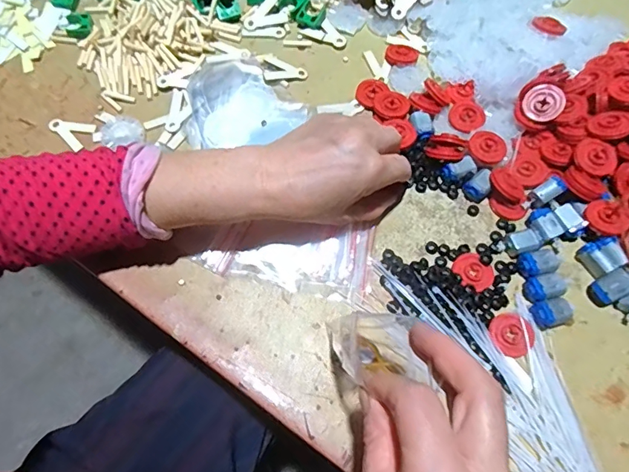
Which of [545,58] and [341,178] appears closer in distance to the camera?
[341,178]

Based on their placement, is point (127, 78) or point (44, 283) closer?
point (127, 78)

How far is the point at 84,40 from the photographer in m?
0.442

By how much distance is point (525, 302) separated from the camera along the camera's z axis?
14.82 inches

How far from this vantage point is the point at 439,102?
0.436 meters

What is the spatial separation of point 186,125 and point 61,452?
1.093ft

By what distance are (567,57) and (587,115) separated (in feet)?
0.250

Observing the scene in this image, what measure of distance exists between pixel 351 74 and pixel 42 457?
1.580 feet

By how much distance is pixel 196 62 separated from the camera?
44.4 centimetres

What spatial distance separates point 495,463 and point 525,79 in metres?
0.350

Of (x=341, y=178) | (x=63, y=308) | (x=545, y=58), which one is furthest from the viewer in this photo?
(x=63, y=308)

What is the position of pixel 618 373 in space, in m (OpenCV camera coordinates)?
(0.229, 0.104, 0.365)

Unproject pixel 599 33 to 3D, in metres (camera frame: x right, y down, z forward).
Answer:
(0.286, -0.205, 0.485)

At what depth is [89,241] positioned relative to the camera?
0.312 metres

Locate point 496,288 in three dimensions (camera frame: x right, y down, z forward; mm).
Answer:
(145, 43, 378)

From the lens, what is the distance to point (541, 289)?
368 millimetres

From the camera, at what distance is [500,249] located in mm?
392

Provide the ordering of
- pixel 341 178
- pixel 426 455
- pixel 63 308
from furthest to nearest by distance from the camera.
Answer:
pixel 63 308 > pixel 341 178 > pixel 426 455

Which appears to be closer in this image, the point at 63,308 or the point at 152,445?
the point at 152,445

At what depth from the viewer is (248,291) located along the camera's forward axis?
364 millimetres

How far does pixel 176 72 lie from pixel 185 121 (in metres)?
0.059

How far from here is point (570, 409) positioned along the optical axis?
34.5cm

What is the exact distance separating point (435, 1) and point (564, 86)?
0.494 ft
